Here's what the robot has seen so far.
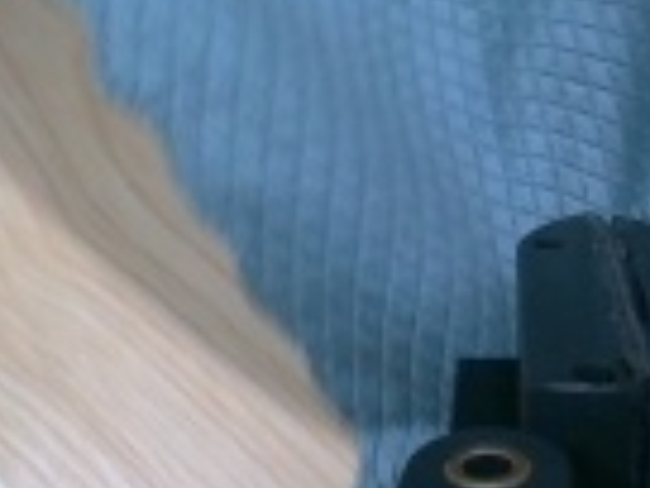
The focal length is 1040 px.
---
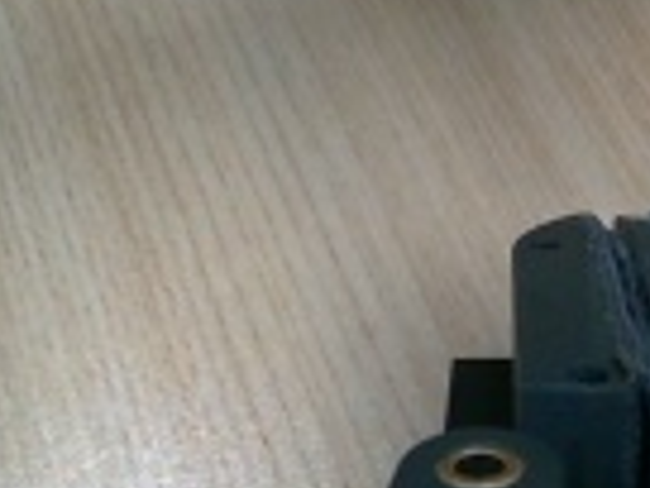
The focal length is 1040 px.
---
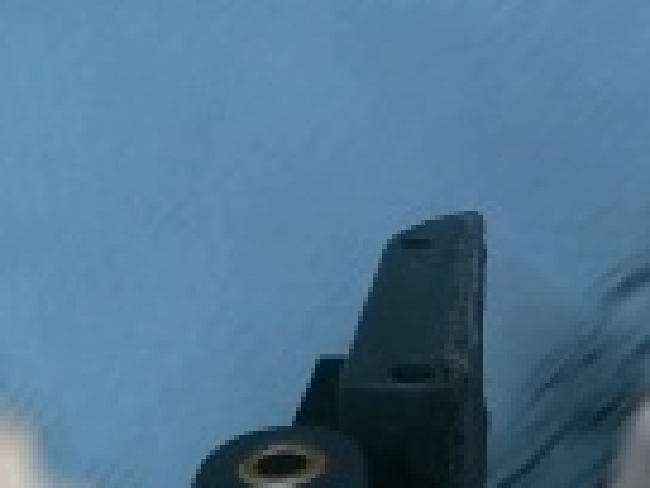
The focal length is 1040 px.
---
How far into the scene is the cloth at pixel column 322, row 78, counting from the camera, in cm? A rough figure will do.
15
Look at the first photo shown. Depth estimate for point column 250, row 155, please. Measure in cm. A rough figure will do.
13
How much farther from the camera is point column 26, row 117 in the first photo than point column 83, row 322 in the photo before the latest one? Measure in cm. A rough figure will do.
3
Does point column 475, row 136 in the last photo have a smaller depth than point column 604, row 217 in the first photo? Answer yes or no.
No
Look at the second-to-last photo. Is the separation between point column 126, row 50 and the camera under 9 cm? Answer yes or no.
No
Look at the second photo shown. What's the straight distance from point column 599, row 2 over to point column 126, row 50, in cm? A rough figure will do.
6
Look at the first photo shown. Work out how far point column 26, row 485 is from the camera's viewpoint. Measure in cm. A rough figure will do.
13
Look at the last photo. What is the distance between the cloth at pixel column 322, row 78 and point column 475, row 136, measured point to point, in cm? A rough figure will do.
2
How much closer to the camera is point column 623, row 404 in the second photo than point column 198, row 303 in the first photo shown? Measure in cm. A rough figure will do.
6
